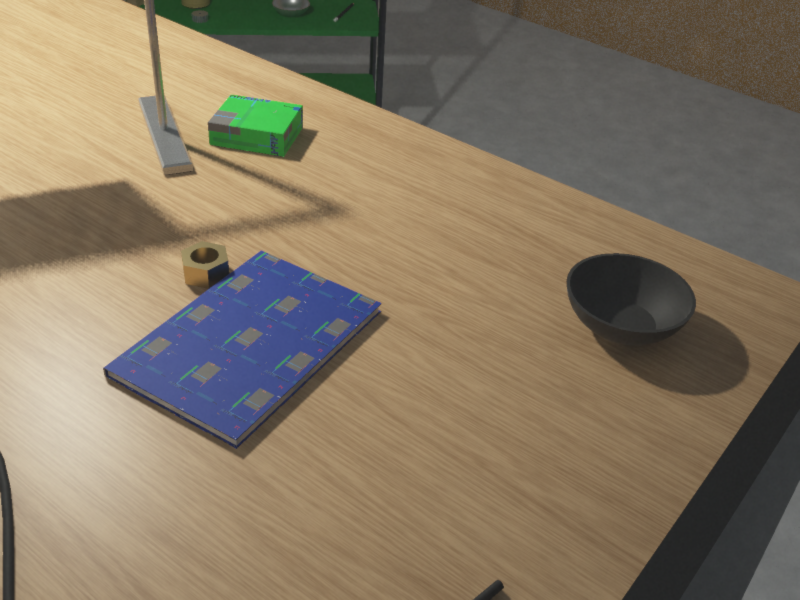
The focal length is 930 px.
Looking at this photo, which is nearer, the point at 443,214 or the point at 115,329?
the point at 115,329

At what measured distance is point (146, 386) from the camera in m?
0.696

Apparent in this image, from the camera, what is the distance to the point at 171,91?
109.5 cm

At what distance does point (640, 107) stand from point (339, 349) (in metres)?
2.544

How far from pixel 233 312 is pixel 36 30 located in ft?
2.165

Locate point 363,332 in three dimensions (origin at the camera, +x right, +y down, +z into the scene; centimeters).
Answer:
(-3.0, 2.7, 77.4)

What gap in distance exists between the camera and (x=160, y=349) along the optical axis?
729 mm

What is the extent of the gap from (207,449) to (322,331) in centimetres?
14.4

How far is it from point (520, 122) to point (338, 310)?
7.434 feet

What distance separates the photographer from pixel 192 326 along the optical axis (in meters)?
0.753

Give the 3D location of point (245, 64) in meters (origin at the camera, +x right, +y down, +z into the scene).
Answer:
(-0.193, -0.295, 1.163)

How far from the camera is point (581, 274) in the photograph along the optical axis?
0.809 m

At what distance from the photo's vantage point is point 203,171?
0.959m

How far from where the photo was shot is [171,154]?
959 millimetres

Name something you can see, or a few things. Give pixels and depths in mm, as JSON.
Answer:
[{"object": "bowl", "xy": [629, 298], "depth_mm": 820}, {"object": "book", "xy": [244, 346], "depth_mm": 737}]

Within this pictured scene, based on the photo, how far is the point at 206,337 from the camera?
2.439ft

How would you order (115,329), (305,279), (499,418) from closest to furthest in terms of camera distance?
(499,418)
(115,329)
(305,279)
